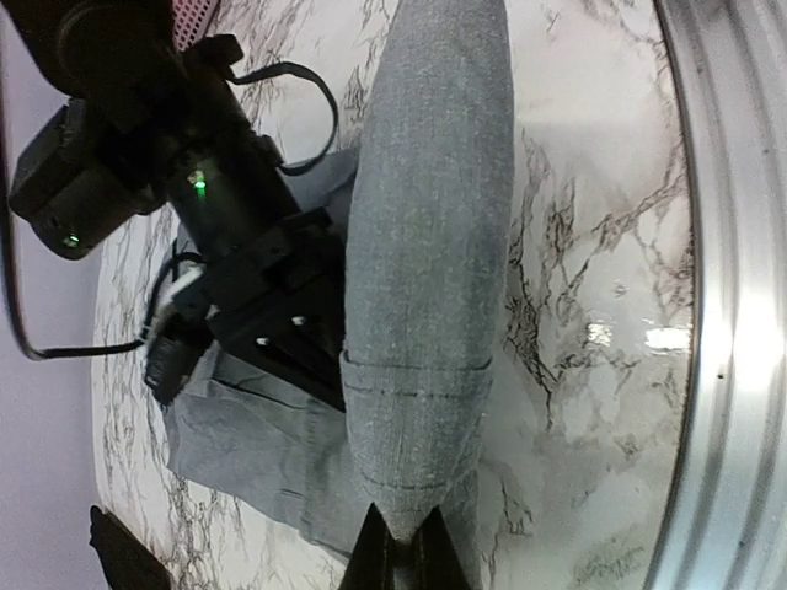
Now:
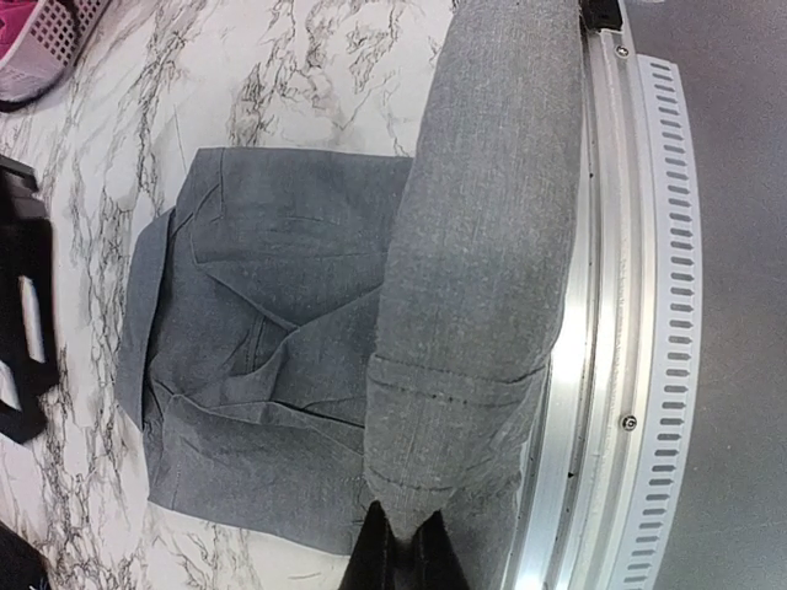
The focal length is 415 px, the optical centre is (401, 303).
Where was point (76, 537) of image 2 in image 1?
[198, 560]
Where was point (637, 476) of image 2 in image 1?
out of view
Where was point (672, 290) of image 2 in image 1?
out of view
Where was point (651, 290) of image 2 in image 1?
out of view
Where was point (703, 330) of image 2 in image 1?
out of view
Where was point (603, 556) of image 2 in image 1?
out of view
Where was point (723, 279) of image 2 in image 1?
out of view
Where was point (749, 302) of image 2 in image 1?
out of view
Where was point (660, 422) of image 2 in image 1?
out of view
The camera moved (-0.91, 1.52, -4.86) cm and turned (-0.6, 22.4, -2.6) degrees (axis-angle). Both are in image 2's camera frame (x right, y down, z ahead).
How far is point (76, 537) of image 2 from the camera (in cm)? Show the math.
Same point in image 1: (198, 560)
Lens distortion: too large to triangulate
Estimated depth ≈ 28.1 cm
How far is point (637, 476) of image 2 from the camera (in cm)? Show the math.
Same point in image 1: out of view, so can't triangulate
Estimated depth ≈ 22.5 cm
